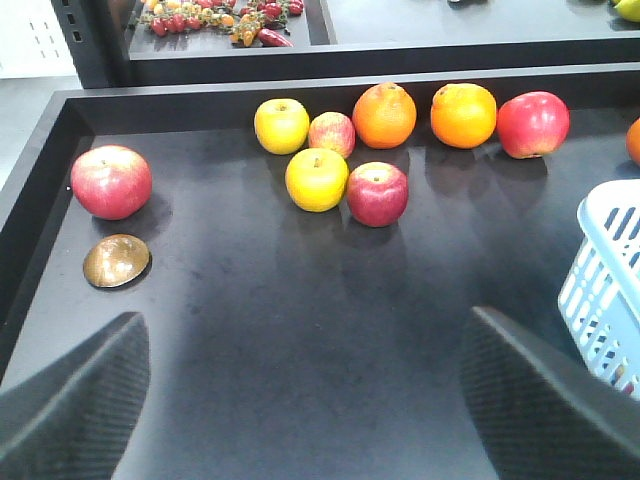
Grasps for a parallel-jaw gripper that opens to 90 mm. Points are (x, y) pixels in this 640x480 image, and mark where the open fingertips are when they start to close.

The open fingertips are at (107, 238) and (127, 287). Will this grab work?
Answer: No

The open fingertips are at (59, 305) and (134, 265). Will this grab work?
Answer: No

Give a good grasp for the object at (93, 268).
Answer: [[87, 287], [146, 240]]

